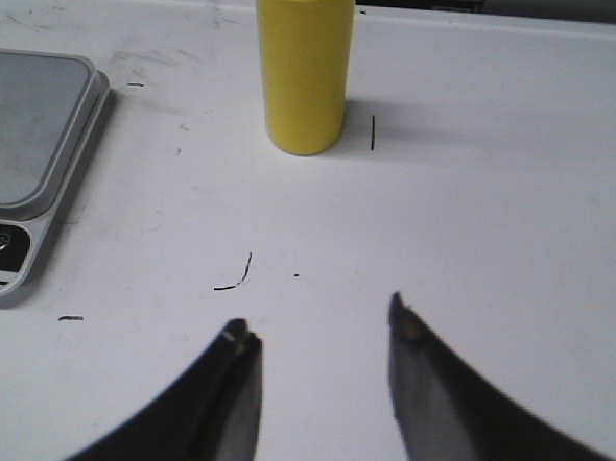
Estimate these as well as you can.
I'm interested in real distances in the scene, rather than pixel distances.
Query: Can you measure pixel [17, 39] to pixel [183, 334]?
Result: 33.5 cm
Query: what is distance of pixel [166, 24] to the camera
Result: 48.8 cm
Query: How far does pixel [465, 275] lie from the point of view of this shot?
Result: 35.9 cm
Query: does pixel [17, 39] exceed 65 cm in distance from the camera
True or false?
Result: false
